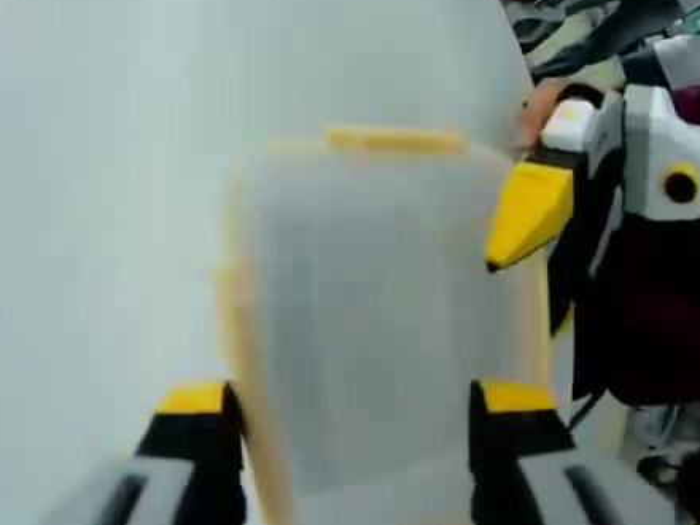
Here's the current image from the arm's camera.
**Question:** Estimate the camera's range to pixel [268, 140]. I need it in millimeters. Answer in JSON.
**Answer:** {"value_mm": 183}

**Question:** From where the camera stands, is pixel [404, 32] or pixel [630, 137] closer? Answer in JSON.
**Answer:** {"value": "pixel [630, 137]"}

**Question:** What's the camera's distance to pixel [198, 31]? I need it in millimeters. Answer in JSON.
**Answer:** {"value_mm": 168}

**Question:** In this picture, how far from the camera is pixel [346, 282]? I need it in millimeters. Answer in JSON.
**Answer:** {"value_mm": 196}

